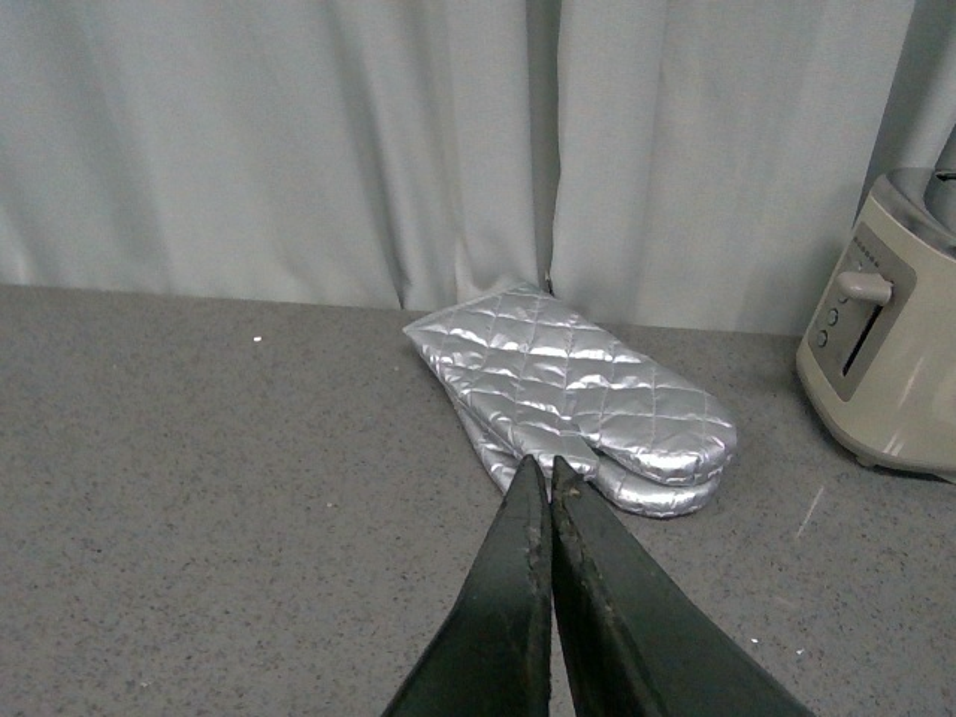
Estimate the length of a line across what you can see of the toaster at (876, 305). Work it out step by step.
True size ~ 20.9 cm
Edges: (876, 181), (876, 463)
Apparent size = 463 - 181 = 282 px
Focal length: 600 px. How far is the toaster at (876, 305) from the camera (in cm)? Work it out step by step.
Distance = focal length * true size / apparent size = 600 * 20.9 / 282 = 44.5 cm
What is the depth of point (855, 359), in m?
0.440
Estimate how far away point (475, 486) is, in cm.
43.9
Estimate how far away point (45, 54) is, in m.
0.503
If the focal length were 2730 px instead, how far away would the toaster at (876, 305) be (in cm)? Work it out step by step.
Distance = focal length * true size / apparent size = 2730 * 20.9 / 282 = 202.3 cm
